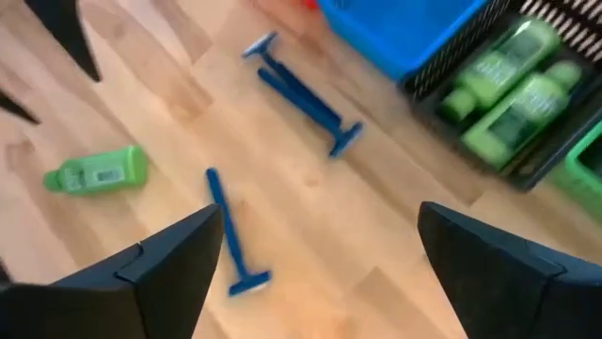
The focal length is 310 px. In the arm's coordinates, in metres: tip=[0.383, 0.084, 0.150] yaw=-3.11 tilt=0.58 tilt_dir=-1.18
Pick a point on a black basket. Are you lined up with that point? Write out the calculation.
Black basket: pixel (574, 15)
Where the gripper would land: (354, 224)
Offset right in the picture ≈ 0.180 m
Offset up in the picture ≈ 0.164 m
Picture right, in the arm's axes = (cos(yaw), sin(yaw)) = (cos(-3.11), sin(-3.11)) = (-1.000, -0.032)
Picture up, in the arm's axes = (-sin(yaw), cos(yaw)) = (0.032, -1.000)
Move = offset right × picture right + offset up × picture up = 0.180 × (-1.000, -0.032) + 0.164 × (0.032, -1.000) = (-0.175, -0.170) m
Goal = tip + move = (0.383, 0.084) + (-0.175, -0.170) = (0.208, -0.086) m
Distance to move = √((-0.175)² + (-0.170)²) = 0.244 m
Lined up (within 0.02 m)? 0.244 ≥ 0.02, so no
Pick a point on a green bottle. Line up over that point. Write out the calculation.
Green bottle: pixel (109, 170)
Where the gripper would land: (354, 224)
Offset right in the picture ≈ -0.221 m
Offset up in the picture ≈ 0.048 m
Picture right, in the arm's axes = (cos(yaw), sin(yaw)) = (cos(-3.11), sin(-3.11)) = (-1.000, -0.032)
Picture up, in the arm's axes = (-sin(yaw), cos(yaw)) = (0.032, -1.000)
Move = offset right × picture right + offset up × picture up = -0.221 × (-1.000, -0.032) + 0.048 × (0.032, -1.000) = (0.223, -0.041) m
Goal = tip + move = (0.383, 0.084) + (0.223, -0.041) = (0.606, 0.043) m
Distance to move = √(0.223² + (-0.041)²) = 0.227 m
Lined up to begin with (within 0.02 m)? 0.227 ≥ 0.02, so no
